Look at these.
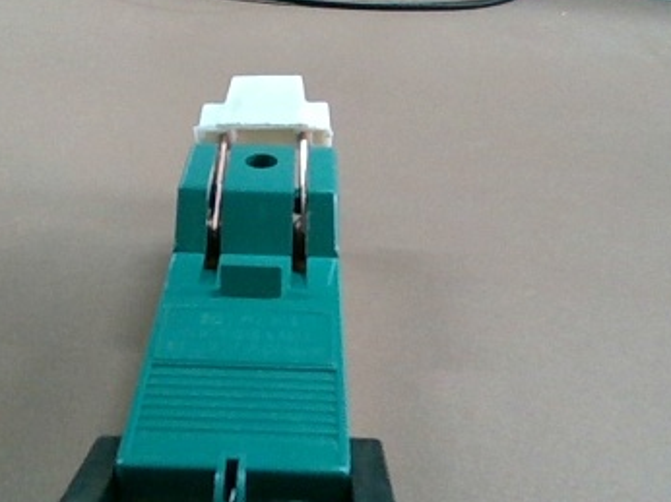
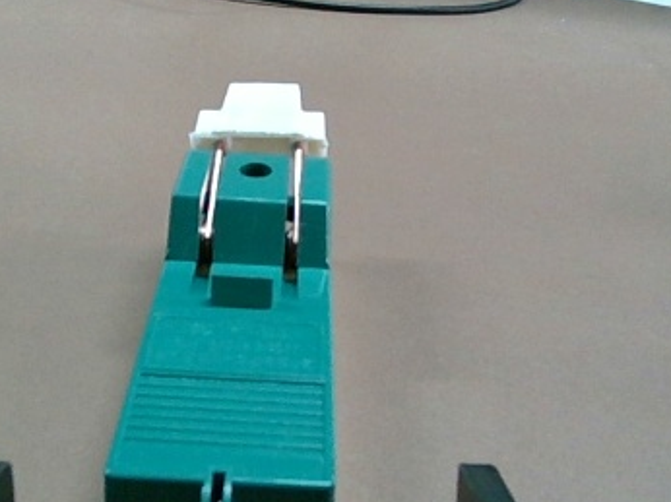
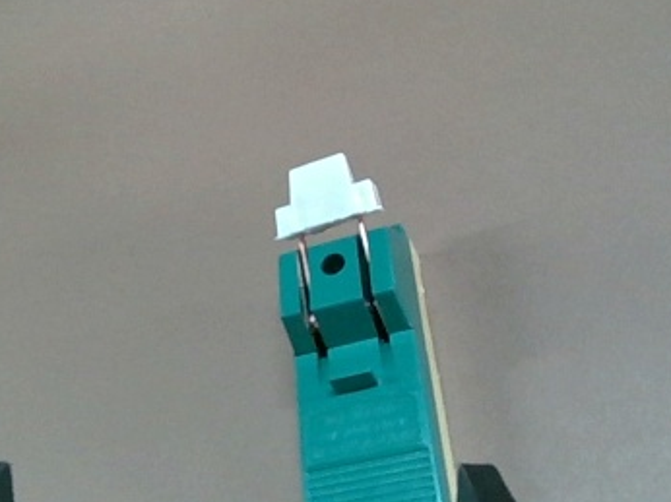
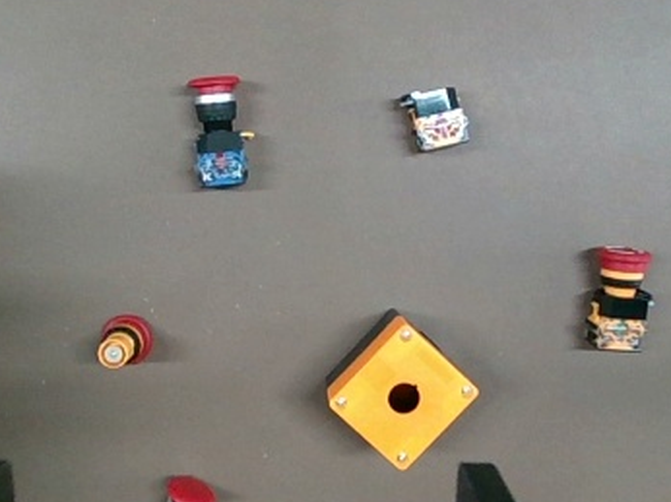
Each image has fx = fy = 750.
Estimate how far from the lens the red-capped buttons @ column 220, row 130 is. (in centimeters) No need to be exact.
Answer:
~52 cm
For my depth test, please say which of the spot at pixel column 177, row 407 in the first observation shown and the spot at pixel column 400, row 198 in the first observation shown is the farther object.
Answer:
The spot at pixel column 400, row 198 in the first observation shown
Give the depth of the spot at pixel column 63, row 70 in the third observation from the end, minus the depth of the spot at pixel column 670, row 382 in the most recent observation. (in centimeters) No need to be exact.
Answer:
-21 cm
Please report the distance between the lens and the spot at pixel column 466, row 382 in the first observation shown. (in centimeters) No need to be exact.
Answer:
~20 cm
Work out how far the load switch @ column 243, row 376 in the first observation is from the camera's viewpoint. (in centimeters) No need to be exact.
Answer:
~16 cm
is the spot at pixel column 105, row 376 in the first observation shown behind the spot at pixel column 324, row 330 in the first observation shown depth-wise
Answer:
Yes
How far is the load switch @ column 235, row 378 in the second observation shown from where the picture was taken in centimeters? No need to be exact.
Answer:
~16 cm
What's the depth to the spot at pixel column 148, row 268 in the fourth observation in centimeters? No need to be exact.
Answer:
~56 cm
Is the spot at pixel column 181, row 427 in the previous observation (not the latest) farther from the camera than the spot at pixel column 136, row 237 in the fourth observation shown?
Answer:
No
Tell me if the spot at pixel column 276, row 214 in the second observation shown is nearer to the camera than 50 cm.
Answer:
Yes
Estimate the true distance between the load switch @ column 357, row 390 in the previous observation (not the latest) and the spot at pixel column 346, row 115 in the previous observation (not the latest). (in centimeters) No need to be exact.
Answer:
~17 cm
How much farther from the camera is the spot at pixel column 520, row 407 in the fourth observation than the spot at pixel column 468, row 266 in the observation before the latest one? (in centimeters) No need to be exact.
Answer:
29 cm
